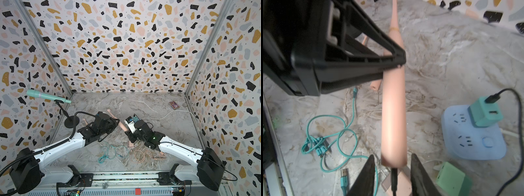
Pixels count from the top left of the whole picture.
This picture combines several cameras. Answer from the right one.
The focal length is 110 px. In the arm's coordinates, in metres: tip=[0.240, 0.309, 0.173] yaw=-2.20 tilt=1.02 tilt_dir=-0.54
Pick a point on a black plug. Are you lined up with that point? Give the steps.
Black plug: pixel (394, 175)
Where the gripper would land if lowered vertically: (394, 160)
Gap right in the picture: about -0.002 m
Gap up in the picture: about -0.010 m
Picture right, in the arm's axes = (cos(yaw), sin(yaw)) = (cos(-2.20), sin(-2.20)) = (-0.589, -0.808)
Picture up, in the arm's axes = (-sin(yaw), cos(yaw)) = (0.808, -0.589)
Move = gap right * picture right + gap up * picture up = -0.002 * (-0.589, -0.808) + (-0.010) * (0.808, -0.589) = (-0.007, 0.008) m
New position = tip + move = (0.240, 0.309) + (-0.007, 0.008) = (0.233, 0.317) m
Length of the move = sqrt((-0.007)^2 + 0.008^2) = 0.011 m
Lined up (within 0.02 m)? 0.011 < 0.02, so yes
